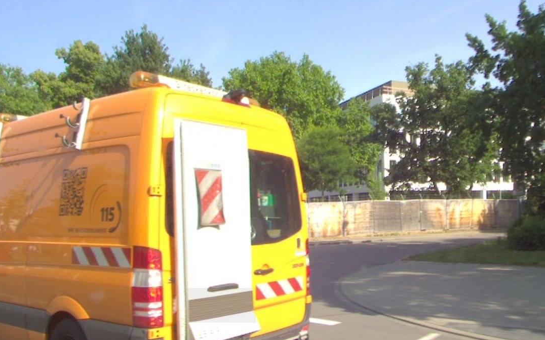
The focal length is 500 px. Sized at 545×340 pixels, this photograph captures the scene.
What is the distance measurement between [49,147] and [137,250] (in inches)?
68.8

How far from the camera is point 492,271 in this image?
1244 cm

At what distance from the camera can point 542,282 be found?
10.2 metres

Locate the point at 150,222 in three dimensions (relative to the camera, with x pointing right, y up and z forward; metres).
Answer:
(-0.87, -0.37, 3.77)

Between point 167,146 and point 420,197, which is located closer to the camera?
point 167,146

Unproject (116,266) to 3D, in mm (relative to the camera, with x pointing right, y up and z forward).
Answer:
(-1162, -708, 3927)

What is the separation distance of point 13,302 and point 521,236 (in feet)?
54.8

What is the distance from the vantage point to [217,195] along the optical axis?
3.89m

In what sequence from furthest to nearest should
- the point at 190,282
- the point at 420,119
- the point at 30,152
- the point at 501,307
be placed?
the point at 420,119 → the point at 501,307 → the point at 30,152 → the point at 190,282

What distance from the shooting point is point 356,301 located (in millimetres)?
9087

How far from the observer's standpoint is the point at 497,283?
10261 mm

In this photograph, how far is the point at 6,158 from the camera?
5.59 m

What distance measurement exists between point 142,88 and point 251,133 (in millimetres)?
908

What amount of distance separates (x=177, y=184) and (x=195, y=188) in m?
0.20

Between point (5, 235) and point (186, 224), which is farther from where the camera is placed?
point (5, 235)

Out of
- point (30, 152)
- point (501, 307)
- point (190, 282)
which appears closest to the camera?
point (190, 282)

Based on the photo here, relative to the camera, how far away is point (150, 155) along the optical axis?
388 centimetres

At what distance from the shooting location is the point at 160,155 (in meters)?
3.84

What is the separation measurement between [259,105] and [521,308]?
5.88m

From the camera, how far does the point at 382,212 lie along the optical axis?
32.6m

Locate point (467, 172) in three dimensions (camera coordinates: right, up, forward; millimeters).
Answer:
(14738, -103, 36111)

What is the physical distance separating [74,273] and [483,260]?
46.9 feet
